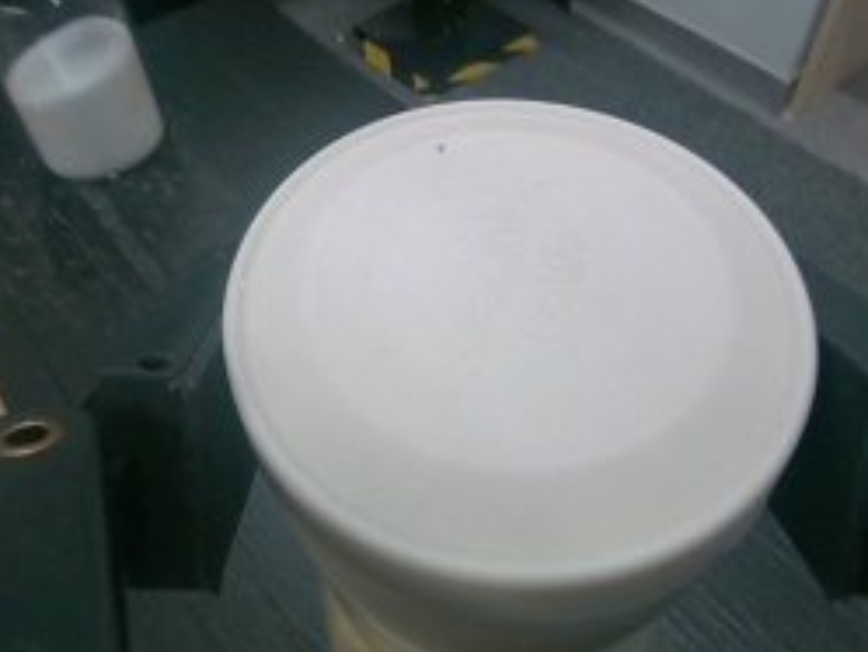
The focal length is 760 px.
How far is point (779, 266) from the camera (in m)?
0.082
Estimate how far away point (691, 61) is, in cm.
179.4
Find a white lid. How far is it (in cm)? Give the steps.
Location: (517, 326)
Edge pixels: (224, 341), (813, 341)
Size in pixels = 813 - 224 = 589 px
Real size ≈ 5.9 cm
Depth = focal length × real size / size in pixels = 760 × 5.9 / 589 = 7.6 cm
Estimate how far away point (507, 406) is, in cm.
7.3
